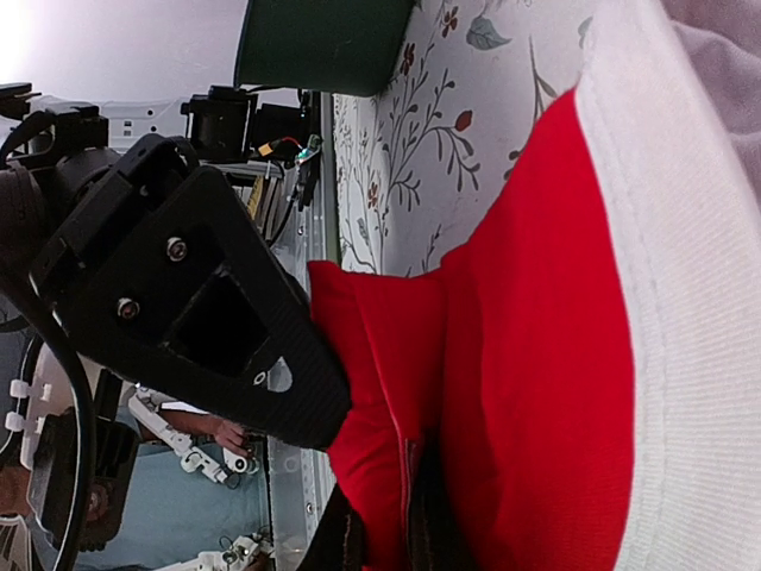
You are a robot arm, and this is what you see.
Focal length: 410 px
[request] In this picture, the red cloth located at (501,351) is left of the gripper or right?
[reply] Hmm, right.
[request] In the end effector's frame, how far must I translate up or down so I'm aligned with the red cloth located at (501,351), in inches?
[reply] In the gripper's own frame, the vertical correction needed to align with the red cloth located at (501,351) is 1.4 inches up.
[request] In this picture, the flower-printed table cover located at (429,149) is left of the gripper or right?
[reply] Hmm, right.
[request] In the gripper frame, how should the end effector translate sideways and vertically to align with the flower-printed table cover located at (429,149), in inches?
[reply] Go 0.7 inches to the right and 2.7 inches up.
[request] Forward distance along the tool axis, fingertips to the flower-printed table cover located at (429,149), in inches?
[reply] Roughly 4.0 inches.
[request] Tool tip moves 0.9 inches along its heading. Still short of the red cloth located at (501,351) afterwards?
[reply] No
